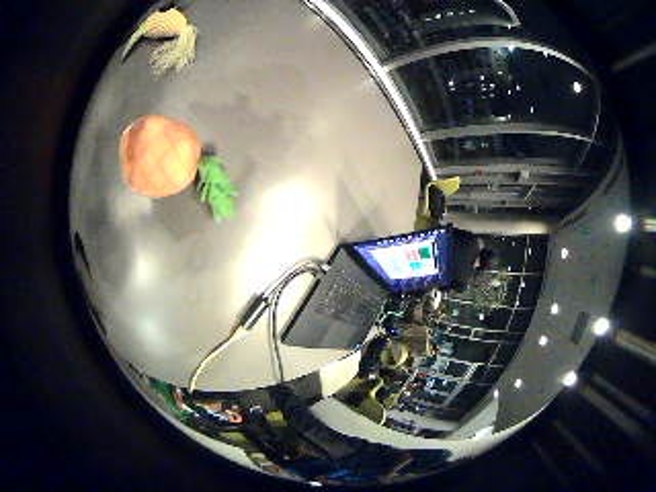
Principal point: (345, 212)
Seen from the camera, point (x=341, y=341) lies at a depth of 0.34 m.
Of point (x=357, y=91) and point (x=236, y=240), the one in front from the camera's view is point (x=236, y=240).
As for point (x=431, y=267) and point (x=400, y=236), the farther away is point (x=431, y=267).
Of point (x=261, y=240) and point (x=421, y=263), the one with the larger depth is point (x=421, y=263).
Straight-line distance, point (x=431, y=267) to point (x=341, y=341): 0.33 m.
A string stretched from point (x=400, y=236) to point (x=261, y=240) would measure 0.25 m.
